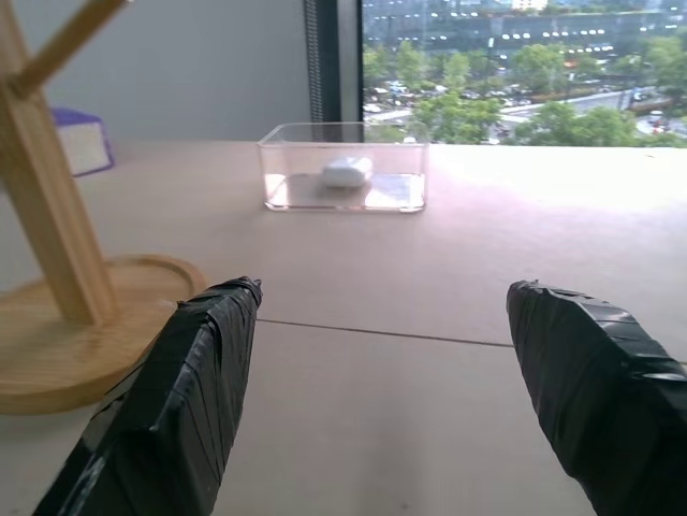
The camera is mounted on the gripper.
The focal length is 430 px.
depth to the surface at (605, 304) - 8 centimeters
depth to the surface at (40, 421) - 18 centimeters
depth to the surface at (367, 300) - 25 centimeters
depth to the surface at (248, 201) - 42 centimeters
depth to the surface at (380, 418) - 17 centimeters
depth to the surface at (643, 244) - 31 centimeters
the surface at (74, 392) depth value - 18 centimeters
